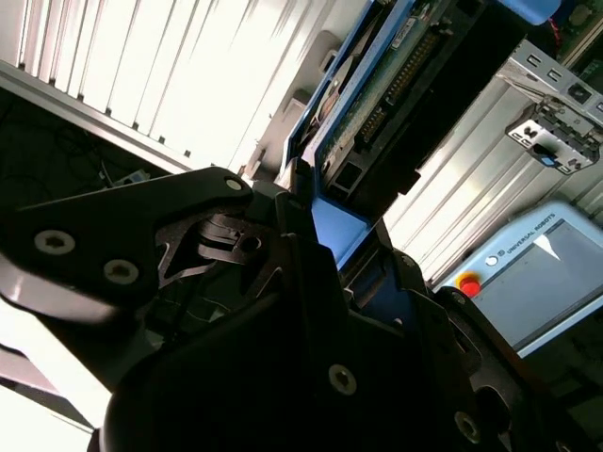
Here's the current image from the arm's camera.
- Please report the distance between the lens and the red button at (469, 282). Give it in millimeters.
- 559 millimetres
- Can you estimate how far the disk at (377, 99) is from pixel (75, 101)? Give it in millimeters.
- 524 millimetres
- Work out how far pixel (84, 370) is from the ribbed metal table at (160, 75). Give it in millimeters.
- 498 millimetres
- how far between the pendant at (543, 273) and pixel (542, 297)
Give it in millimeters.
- 50 millimetres
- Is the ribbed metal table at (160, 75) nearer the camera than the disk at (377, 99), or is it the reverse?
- the disk
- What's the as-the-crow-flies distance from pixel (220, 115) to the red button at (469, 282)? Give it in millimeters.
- 436 millimetres
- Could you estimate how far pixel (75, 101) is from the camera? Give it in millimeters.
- 507 millimetres
